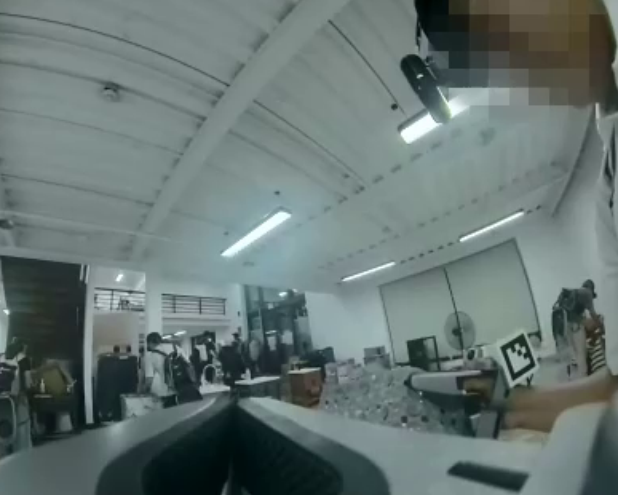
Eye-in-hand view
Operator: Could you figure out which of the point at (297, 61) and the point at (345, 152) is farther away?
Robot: the point at (345, 152)
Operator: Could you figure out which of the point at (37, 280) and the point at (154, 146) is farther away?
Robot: the point at (37, 280)
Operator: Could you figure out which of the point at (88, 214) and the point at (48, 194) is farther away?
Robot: the point at (88, 214)
